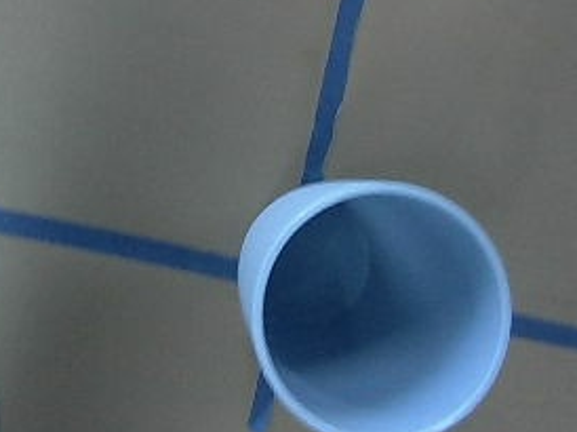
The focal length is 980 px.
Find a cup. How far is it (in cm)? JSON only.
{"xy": [371, 283], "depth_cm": 39.1}
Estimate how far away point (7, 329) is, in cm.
38.0
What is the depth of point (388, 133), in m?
0.397
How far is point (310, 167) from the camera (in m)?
0.394
